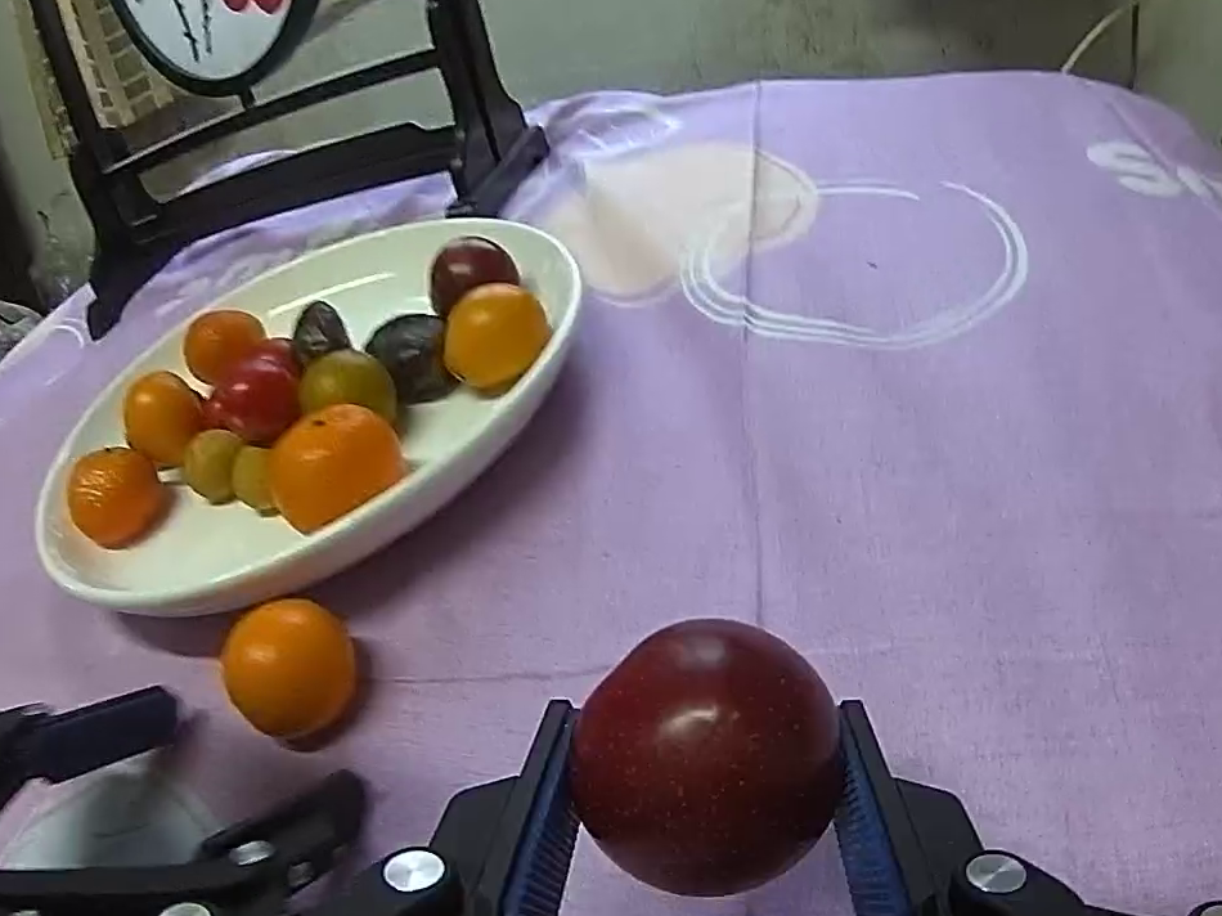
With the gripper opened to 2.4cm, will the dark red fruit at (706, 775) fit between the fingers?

nope

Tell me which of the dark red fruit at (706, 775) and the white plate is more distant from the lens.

the white plate

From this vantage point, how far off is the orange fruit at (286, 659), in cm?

18.4cm

